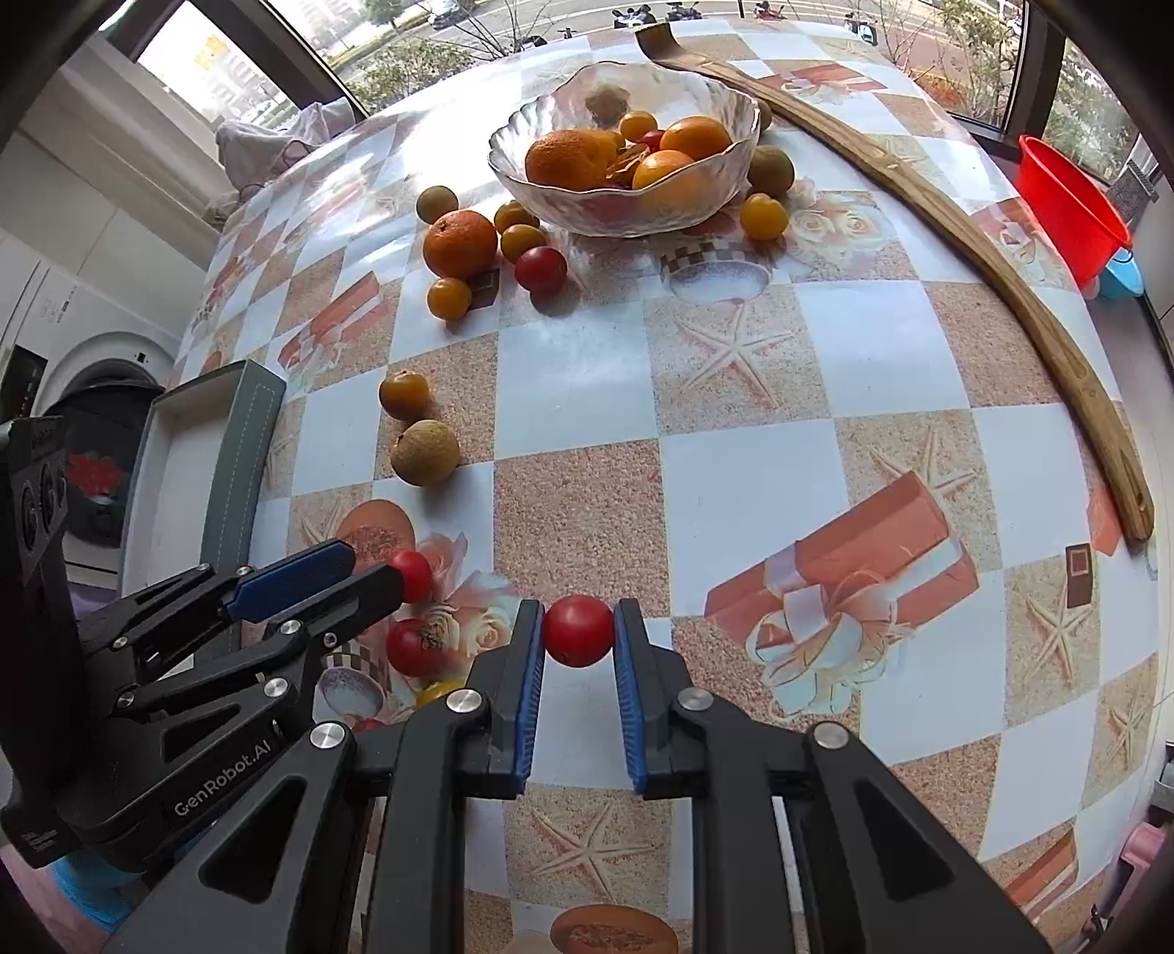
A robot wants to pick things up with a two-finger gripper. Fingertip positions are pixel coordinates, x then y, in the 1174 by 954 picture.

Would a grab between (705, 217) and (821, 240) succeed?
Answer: Yes

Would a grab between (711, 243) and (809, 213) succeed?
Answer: Yes

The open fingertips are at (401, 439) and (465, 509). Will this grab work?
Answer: Yes

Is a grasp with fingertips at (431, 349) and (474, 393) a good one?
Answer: No

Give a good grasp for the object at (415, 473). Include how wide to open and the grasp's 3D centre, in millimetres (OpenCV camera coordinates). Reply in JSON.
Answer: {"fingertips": [[390, 519], [496, 409]], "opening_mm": 65, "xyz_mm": [-56, -15, 180]}

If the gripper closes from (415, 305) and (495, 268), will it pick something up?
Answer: No

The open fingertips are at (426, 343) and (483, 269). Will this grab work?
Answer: No

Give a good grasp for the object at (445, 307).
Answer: [[415, 324], [497, 286]]

